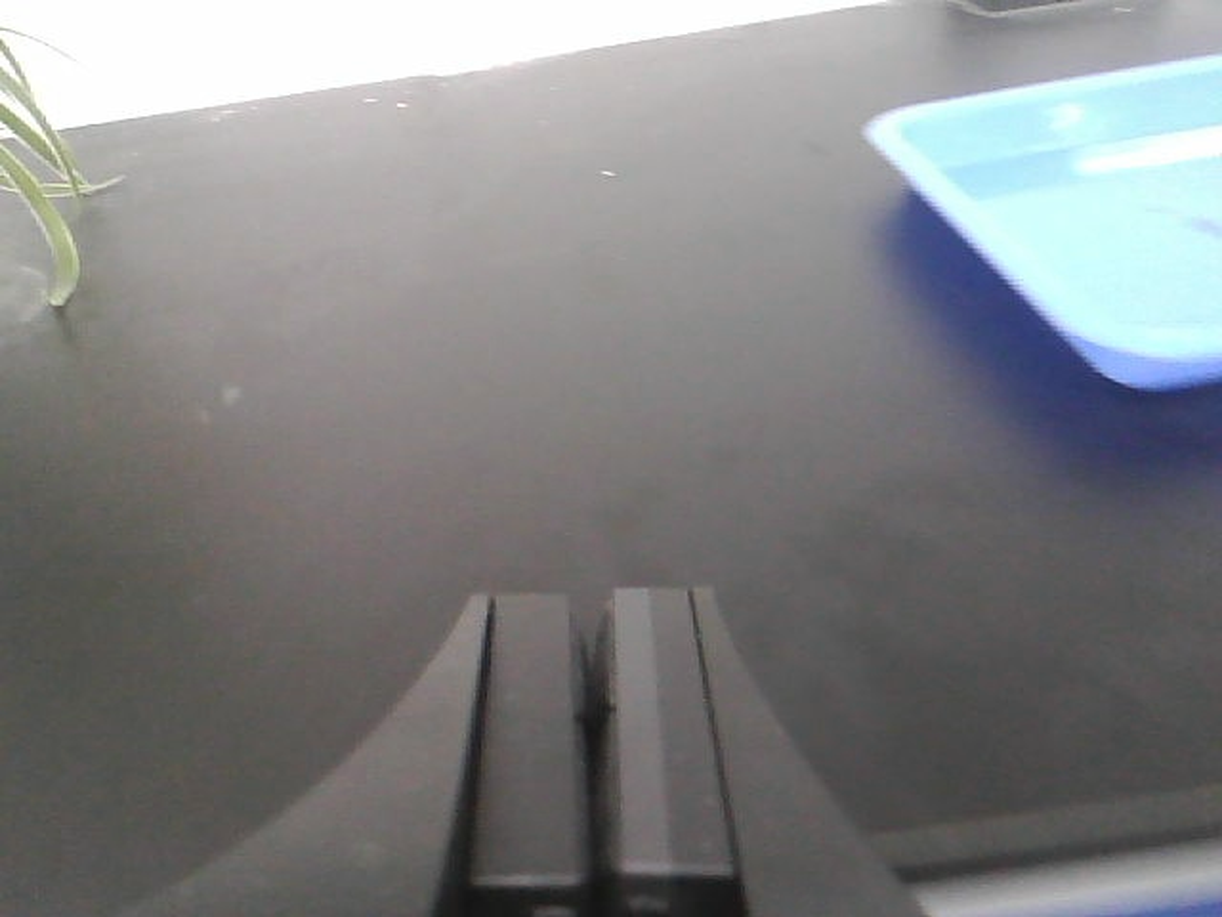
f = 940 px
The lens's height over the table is 0.22 metres.
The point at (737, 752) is 0.14 metres above the table.
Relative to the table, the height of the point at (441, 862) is 0.16 metres.
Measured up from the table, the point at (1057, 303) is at 0.03 metres.
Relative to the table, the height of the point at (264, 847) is 0.16 metres.
